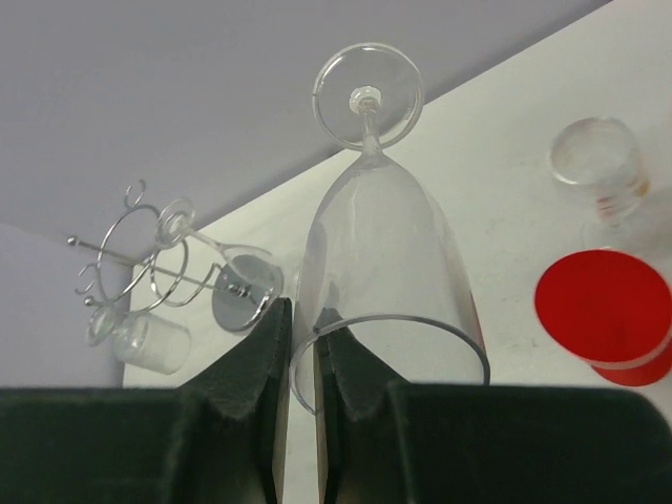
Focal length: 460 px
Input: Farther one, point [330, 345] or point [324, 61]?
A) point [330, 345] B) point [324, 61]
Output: B)
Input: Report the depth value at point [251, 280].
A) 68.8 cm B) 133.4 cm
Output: A)
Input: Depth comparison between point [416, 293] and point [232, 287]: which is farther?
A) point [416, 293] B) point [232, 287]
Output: B)
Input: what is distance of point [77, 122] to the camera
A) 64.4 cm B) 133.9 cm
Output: A)
